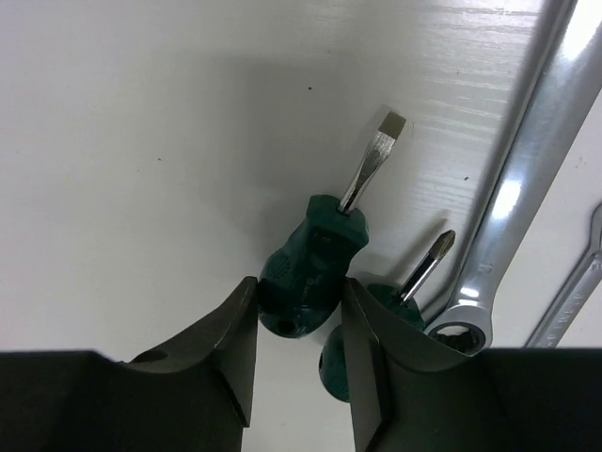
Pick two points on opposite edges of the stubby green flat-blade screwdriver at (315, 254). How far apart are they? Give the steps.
True size ≈ 8.7 cm
Endpoints: (276, 334), (382, 122)
Size in pixels = √((382 - 276)² + (334 - 122)²) = 237 px
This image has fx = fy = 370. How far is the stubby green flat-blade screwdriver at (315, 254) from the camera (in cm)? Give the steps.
Depth = focal length × true size / size in pixels = 370 × 8.7 / 237 = 13.6 cm
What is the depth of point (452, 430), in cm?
4.6
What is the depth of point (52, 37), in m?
0.121
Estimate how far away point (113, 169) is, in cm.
15.0
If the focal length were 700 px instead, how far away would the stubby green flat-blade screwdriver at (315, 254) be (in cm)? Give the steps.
Depth = focal length × true size / size in pixels = 700 × 8.7 / 237 = 25.7 cm
